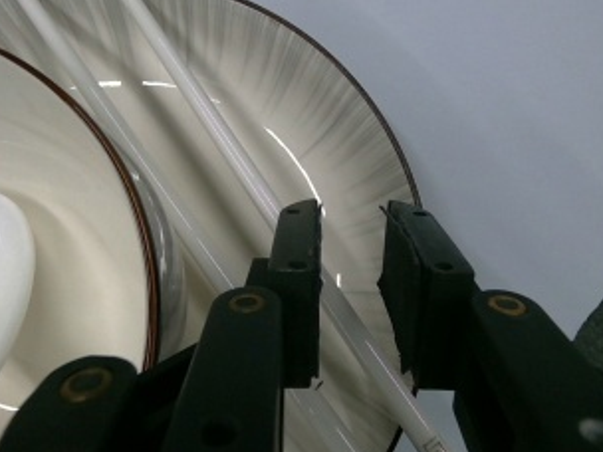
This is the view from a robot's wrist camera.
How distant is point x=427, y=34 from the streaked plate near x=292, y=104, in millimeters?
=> 68mm
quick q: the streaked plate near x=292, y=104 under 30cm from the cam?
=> Yes
